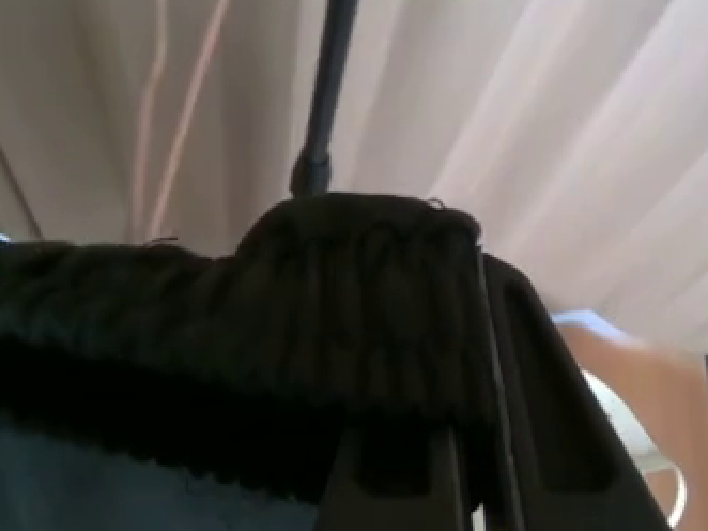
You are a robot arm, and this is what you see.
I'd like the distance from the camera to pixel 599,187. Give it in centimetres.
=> The camera is 111.5 centimetres from pixel 599,187.
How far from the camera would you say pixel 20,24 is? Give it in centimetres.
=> The camera is 88.0 centimetres from pixel 20,24.
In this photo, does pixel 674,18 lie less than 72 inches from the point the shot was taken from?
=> Yep.
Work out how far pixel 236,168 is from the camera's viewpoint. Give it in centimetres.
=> Pixel 236,168 sits about 111.1 centimetres away.
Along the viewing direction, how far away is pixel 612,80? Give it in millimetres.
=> Maybe 898 millimetres.
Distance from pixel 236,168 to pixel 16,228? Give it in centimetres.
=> My estimate is 39.1 centimetres.
